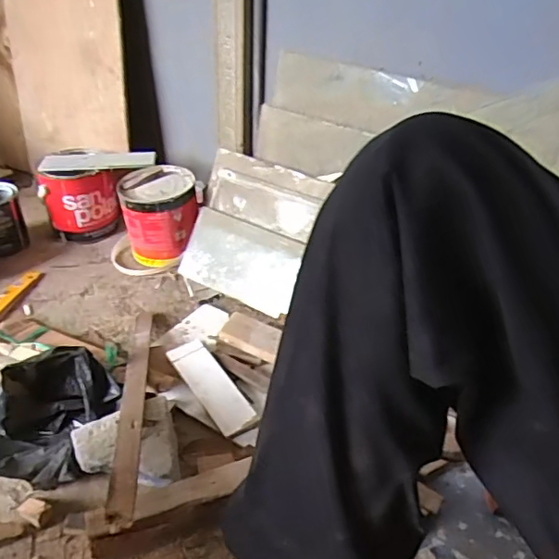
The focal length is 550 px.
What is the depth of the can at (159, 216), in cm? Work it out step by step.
Edge pixels: (159, 164), (159, 267)
Real size ≈ 21.4 cm
Apparent size = 267 − 164 = 103 px
Distance from the camera = focal length × real size ÷ apparent size = 550 × 21.4 ÷ 103 = 114.3 cm
